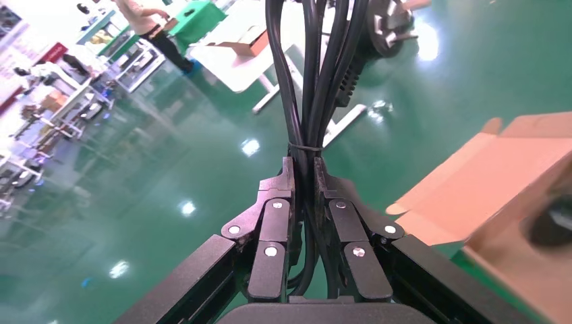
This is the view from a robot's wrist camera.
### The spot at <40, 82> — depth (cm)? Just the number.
351.7

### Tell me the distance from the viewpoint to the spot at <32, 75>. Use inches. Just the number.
136.4

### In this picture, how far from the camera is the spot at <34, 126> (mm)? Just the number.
3421

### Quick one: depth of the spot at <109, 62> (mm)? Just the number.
3529

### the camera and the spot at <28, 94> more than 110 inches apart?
yes

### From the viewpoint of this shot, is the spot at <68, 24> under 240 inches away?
yes

